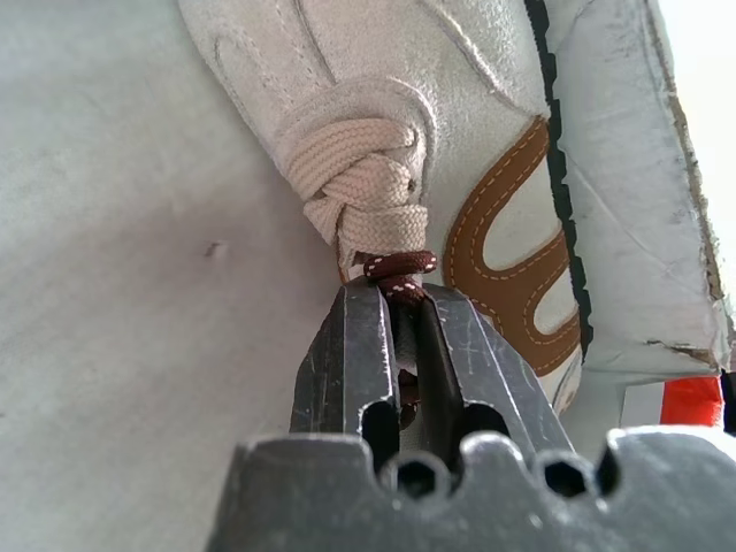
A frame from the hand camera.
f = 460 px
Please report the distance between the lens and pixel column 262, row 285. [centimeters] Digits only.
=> 11.9
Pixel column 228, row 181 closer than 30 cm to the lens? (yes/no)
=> yes
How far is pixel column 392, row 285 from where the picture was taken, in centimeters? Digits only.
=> 8.6
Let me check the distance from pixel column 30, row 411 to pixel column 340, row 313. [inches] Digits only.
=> 2.7
